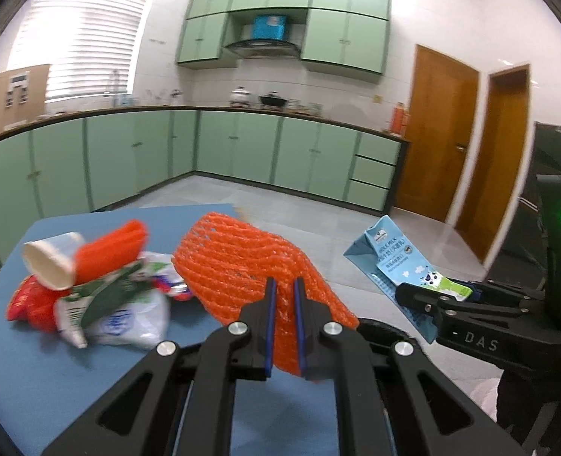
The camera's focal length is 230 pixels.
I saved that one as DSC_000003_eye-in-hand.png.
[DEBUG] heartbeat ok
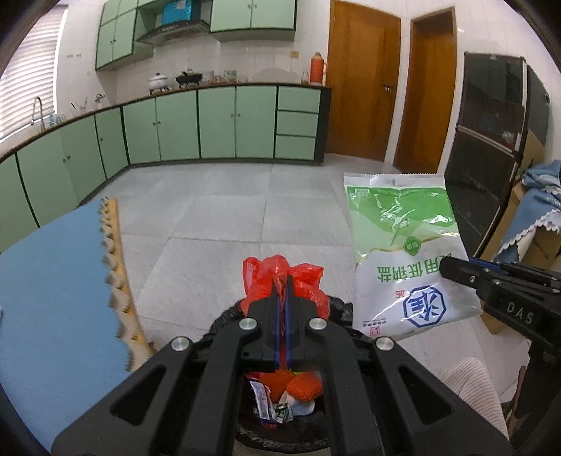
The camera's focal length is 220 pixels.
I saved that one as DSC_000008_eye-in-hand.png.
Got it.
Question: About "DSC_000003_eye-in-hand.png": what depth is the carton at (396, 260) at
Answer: Approximately 176mm

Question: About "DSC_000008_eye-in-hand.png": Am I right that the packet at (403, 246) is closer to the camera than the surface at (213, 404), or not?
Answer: No

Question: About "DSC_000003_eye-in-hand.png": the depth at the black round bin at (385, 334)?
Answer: Approximately 503mm

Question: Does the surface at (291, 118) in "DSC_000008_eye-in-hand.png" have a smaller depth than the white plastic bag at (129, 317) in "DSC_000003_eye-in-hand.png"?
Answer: No

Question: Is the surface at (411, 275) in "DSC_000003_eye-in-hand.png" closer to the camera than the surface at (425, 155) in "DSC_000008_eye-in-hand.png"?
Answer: Yes

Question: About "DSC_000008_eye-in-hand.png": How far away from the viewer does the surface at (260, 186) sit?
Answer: Approximately 1574mm

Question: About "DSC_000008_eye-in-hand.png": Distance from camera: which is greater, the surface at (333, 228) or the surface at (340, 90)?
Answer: The surface at (340, 90)

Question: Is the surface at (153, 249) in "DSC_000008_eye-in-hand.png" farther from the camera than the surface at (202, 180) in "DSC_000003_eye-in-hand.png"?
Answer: No

